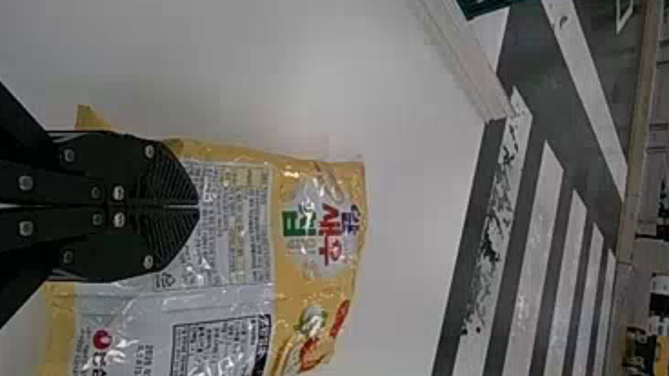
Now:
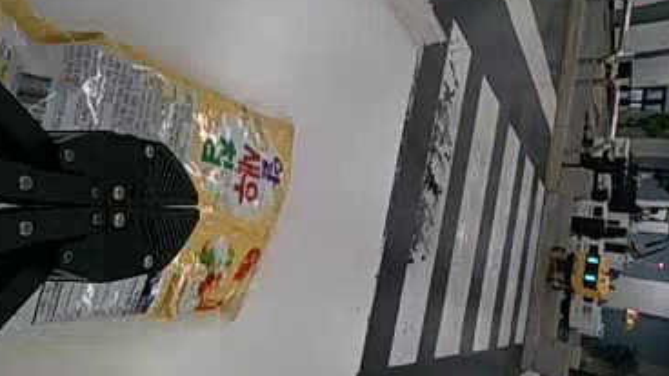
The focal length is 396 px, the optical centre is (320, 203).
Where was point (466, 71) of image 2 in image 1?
[527, 135]
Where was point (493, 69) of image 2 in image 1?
[556, 134]
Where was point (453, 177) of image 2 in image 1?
[512, 244]
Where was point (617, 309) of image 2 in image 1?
out of view
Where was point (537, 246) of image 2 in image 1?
[608, 324]
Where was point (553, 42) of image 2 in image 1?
[620, 107]
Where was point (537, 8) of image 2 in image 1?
[602, 73]
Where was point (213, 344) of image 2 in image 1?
out of view
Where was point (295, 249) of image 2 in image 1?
[351, 331]
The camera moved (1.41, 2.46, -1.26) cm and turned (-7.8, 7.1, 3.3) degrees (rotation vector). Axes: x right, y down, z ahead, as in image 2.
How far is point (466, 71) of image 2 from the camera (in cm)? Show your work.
Match in image 1: (527, 135)
Lens distortion: small
With the camera's turn undone = (527, 135) rotated by (7.8, -7.1, -3.3) degrees = (468, 73)
Shift in x = 468 - 466 = 2 px, too small to triangulate
Depth by eye ≈ 285.6 cm
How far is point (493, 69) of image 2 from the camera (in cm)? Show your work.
Match in image 1: (556, 134)
Lens distortion: small
With the camera's turn undone = (556, 134) rotated by (7.8, -7.1, -3.3) degrees = (495, 71)
Shift in x = 495 - 493 = 2 px, too small to triangulate
Depth by eye ≈ 333.6 cm
